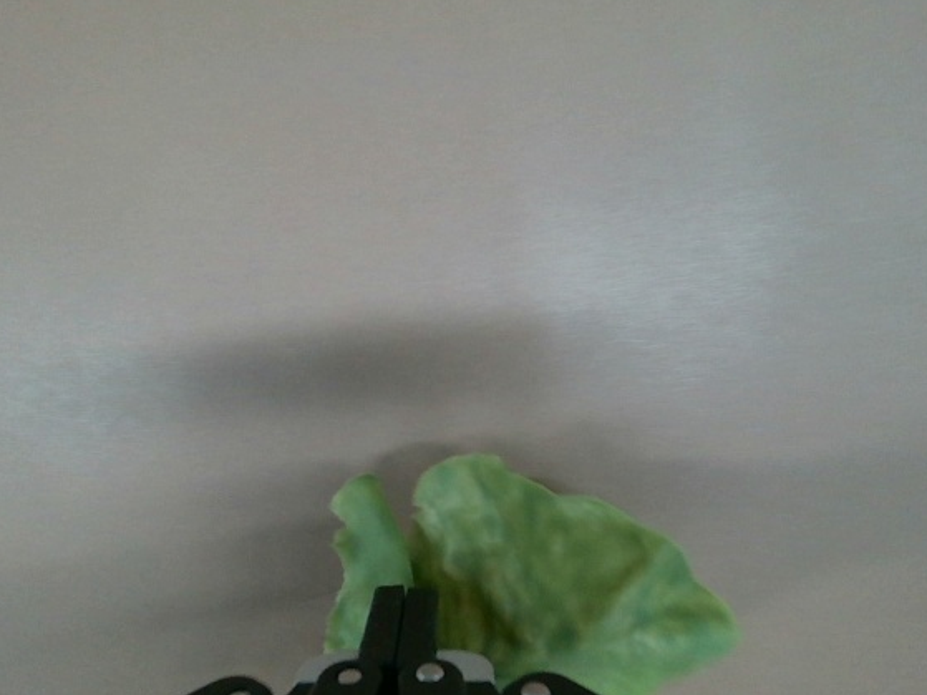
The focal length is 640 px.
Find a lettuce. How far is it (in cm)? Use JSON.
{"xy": [549, 581], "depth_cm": 16.7}
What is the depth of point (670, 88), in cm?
20.8
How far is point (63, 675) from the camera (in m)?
0.249
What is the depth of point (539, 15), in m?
0.211
